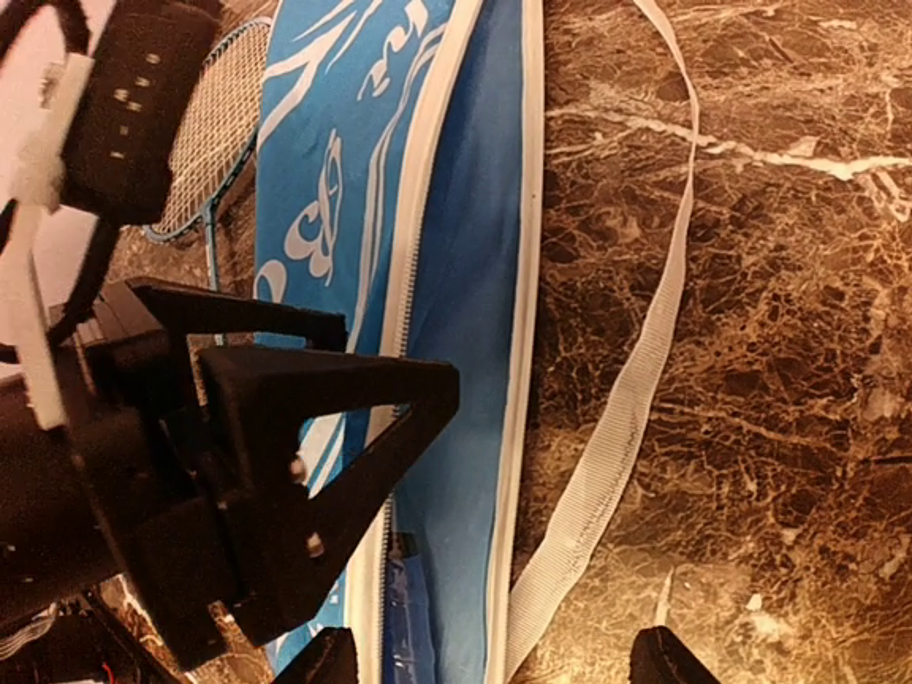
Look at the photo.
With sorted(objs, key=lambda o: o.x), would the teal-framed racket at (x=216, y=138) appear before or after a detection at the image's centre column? Before
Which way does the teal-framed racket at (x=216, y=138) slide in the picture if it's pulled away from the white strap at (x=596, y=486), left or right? Left
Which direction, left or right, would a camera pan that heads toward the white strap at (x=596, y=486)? Right
